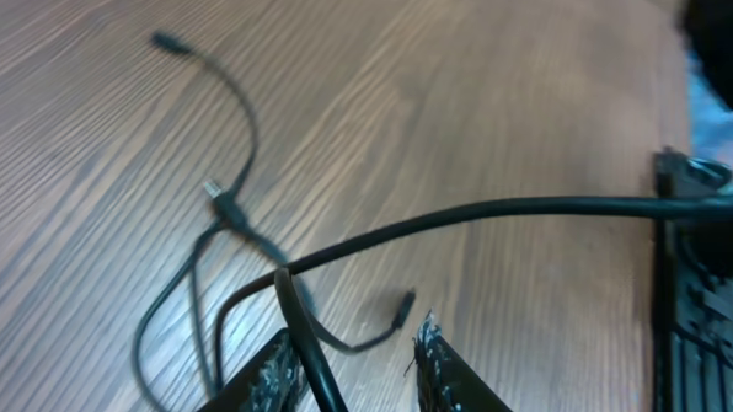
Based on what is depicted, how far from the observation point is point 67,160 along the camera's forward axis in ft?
0.938

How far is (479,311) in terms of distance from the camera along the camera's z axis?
32.7 cm

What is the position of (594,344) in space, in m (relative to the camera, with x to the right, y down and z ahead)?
(0.198, 0.121, 0.345)

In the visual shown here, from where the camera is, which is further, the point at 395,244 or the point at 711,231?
the point at 711,231

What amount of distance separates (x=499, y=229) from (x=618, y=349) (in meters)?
0.146

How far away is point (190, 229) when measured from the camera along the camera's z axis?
289mm

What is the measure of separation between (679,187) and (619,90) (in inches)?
6.80

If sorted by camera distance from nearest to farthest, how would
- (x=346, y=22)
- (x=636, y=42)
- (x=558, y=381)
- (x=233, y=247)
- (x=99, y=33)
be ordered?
1. (x=233, y=247)
2. (x=558, y=381)
3. (x=99, y=33)
4. (x=346, y=22)
5. (x=636, y=42)

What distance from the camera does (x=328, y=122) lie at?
373mm

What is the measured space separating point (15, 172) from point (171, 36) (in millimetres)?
174

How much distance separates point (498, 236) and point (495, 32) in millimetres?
305

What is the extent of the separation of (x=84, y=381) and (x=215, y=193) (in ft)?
0.475

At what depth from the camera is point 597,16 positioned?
635mm

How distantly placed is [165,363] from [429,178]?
258mm

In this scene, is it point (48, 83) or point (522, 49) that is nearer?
point (48, 83)

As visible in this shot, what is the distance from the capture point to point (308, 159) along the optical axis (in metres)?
0.347

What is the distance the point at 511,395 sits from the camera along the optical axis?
0.991 ft

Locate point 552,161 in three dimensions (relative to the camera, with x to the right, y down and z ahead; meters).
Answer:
(0.206, -0.049, 0.441)

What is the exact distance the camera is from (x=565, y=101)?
1.642 feet

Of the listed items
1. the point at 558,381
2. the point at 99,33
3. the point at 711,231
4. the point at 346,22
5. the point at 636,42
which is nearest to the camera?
the point at 558,381

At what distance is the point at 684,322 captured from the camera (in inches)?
13.82

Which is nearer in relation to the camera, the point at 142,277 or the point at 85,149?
the point at 142,277

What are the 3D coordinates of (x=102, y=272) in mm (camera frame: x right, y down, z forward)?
(-173, 44, 259)
